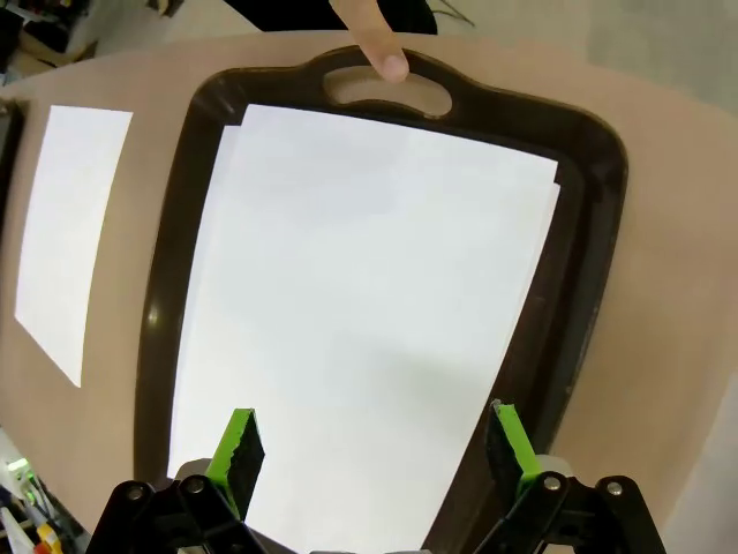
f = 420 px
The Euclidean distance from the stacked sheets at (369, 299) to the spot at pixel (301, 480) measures 0.140 metres.
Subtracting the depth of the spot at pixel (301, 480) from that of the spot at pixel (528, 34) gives 0.643 metres.
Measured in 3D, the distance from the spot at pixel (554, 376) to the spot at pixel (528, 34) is 1.065 metres.
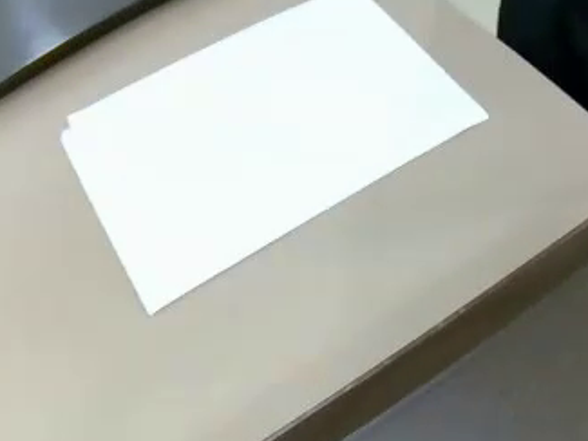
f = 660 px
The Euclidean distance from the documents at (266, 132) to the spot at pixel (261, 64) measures 0.083 metres.
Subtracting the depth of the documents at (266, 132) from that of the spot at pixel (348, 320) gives -0.100 metres.
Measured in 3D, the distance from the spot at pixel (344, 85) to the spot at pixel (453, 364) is 0.255 metres.
